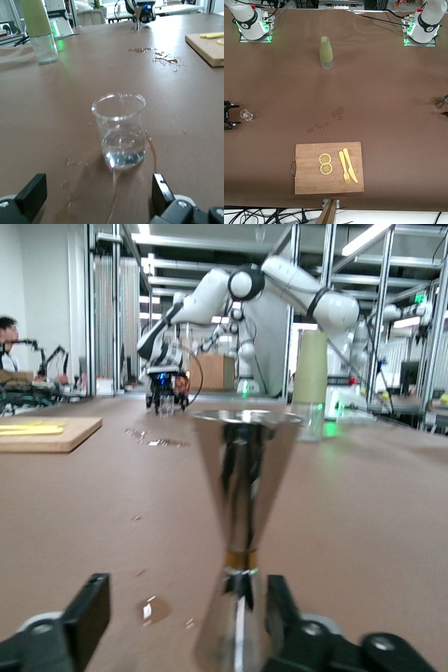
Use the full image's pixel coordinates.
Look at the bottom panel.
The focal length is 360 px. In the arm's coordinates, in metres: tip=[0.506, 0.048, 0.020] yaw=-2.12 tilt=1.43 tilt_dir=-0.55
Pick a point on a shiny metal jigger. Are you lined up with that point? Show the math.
Shiny metal jigger: pixel (243, 532)
Going straight down, the gripper lands at: (187, 653)
Error right in the picture ≈ 0.024 m
Error up in the picture ≈ 0.003 m
Picture right, in the arm's axes = (cos(yaw), sin(yaw)) = (cos(-2.12), sin(-2.12)) = (-0.522, -0.853)
Picture up, in the arm's axes = (-sin(yaw), cos(yaw)) = (0.853, -0.522)
Move = error right * picture right + error up * picture up = 0.024 * (-0.522, -0.853) + 0.003 * (0.853, -0.522) = (-0.010, -0.022) m
Target = tip + move = (0.506, 0.048) + (-0.010, -0.022) = (0.496, 0.026) m
Length of the move = sqrt((-0.010)^2 + (-0.022)^2) = 0.024 m
Lined up (within 0.02 m)? 0.024 >= 0.02, so no
